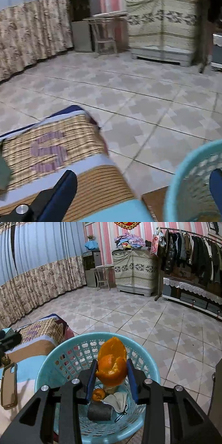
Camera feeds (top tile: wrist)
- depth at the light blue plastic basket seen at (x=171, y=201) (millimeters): 183
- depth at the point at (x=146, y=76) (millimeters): 1716
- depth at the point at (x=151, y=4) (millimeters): 1657
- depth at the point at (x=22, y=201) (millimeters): 234
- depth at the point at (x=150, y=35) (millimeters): 1853
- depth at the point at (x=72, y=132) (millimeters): 353
